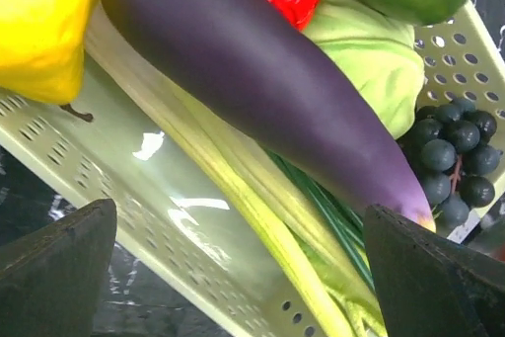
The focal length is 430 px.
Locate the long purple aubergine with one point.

257,69

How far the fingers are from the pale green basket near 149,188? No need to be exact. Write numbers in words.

One hundred twenty-nine millimetres

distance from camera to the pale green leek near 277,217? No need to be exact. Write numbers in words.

Two hundred twenty-nine millimetres

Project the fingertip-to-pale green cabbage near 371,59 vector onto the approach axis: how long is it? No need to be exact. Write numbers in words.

Eighty-five millimetres

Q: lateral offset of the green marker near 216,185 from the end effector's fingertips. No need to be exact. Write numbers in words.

Not in the image

